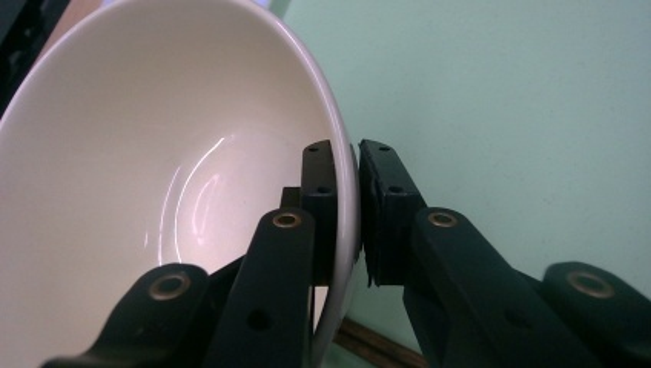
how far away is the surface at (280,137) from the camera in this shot Around 160mm.
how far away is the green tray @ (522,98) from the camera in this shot Around 165mm.
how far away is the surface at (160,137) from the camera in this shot Around 172mm.
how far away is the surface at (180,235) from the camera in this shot Around 174mm.
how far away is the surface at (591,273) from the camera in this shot Around 62mm.
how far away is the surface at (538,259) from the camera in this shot Around 141mm.
